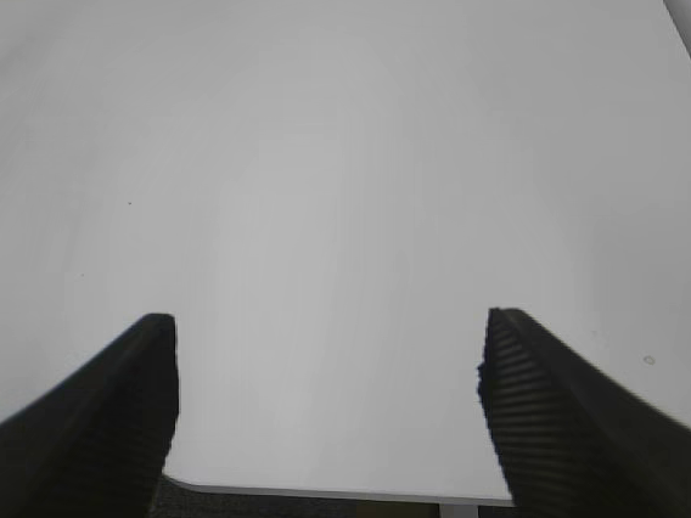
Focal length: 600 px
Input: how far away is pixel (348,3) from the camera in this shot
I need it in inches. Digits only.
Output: 22.5
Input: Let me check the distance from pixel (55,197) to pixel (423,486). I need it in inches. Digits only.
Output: 12.5
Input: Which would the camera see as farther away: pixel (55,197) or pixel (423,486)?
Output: pixel (55,197)
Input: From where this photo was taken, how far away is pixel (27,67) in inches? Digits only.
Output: 19.9
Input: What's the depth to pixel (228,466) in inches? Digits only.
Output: 13.1
